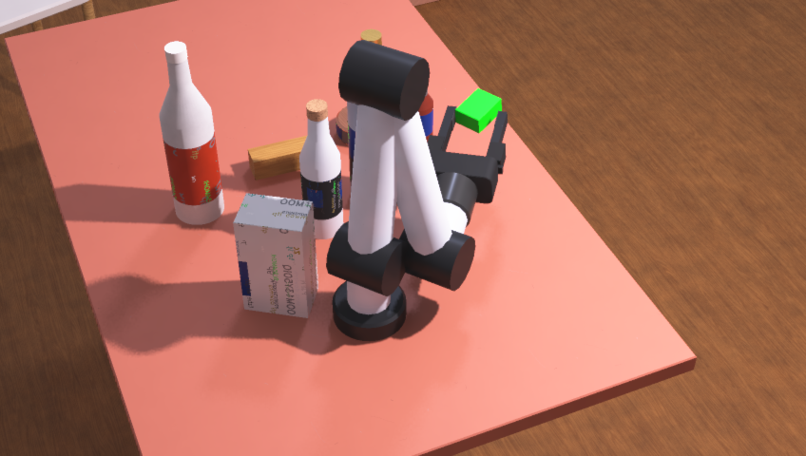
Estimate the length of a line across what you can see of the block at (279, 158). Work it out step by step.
Actual size ≈ 5.0 cm
Edges: (276, 142), (283, 173)
Apparent size = √((283 - 276)² + (173 - 142)²) = 32 px
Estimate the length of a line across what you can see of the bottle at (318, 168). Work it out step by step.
Actual size ≈ 5.8 cm
Edges: (301, 170), (341, 167)
Apparent size = √((341 - 301)² + (170 - 167)²) = 40 px
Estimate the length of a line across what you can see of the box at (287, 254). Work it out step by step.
Actual size ≈ 10.8 cm
Edges: (238, 258), (316, 252)
Apparent size = √((316 - 238)² + (258 - 252)²) = 78 px
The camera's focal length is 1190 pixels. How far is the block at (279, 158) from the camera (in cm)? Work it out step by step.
Depth = focal length × actual size / apparent size = 1190 × 5.0 / 32 = 185.9 cm
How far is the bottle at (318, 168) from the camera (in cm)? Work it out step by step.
Depth = focal length × actual size / apparent size = 1190 × 5.8 / 40 = 172.6 cm
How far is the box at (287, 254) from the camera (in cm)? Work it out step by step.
Depth = focal length × actual size / apparent size = 1190 × 10.8 / 78 = 164.8 cm
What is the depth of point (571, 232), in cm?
183.0
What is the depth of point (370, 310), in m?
1.649
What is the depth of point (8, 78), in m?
3.350
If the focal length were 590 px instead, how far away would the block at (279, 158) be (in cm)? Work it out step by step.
Depth = focal length × actual size / apparent size = 590 × 5.0 / 32 = 92.2 cm
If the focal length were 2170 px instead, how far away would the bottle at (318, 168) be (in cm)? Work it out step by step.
Depth = focal length × actual size / apparent size = 2170 × 5.8 / 40 = 314.6 cm
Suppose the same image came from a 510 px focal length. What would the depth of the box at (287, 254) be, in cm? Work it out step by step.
Depth = focal length × actual size / apparent size = 510 × 10.8 / 78 = 70.6 cm
